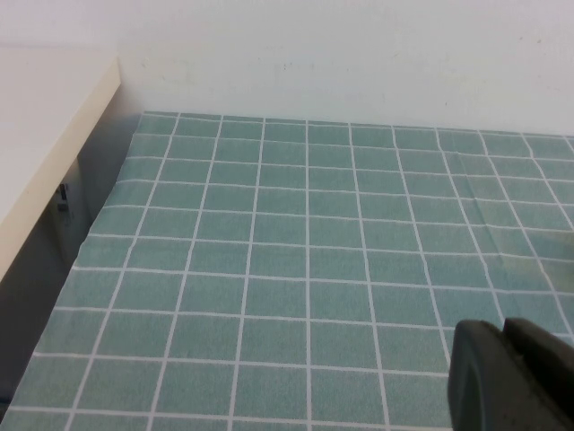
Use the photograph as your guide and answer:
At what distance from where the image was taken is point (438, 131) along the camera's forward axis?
0.608 meters

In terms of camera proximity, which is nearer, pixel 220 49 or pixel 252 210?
pixel 252 210

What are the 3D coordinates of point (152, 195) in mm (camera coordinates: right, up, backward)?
(-123, 24, -493)

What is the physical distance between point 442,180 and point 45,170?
0.357 meters

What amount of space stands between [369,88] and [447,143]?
0.340 feet

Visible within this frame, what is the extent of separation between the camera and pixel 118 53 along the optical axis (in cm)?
57.7

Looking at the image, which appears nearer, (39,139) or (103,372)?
(103,372)

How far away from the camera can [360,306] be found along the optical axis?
0.402 m

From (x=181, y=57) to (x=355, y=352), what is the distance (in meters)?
0.369

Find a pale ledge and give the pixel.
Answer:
[36, 135]

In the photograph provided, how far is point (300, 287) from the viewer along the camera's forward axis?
413mm

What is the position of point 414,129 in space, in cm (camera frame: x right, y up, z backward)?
(14.0, 10.3, -60.8)

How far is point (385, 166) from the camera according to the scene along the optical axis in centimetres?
54.9

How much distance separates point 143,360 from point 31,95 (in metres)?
0.287

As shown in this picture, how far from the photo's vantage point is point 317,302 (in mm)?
403

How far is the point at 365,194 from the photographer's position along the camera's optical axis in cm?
51.1

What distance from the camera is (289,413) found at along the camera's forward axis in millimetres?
332

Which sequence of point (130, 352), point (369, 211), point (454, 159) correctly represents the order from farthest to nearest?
point (454, 159)
point (369, 211)
point (130, 352)
